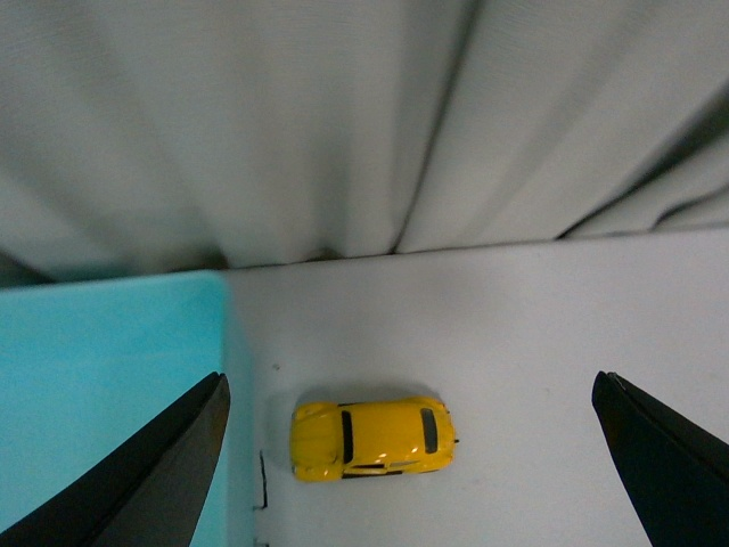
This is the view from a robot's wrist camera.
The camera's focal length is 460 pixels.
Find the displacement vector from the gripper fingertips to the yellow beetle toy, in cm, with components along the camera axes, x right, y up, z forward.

[-0.4, -6.9, 15.8]

